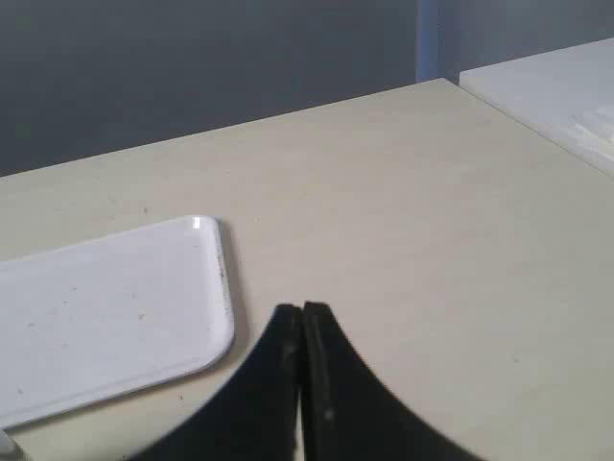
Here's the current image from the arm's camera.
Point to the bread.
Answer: Can't see any bread
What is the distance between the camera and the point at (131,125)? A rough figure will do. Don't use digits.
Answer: Eighty-one centimetres
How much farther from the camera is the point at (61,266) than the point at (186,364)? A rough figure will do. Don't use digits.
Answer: Twelve centimetres
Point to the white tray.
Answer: (116,307)
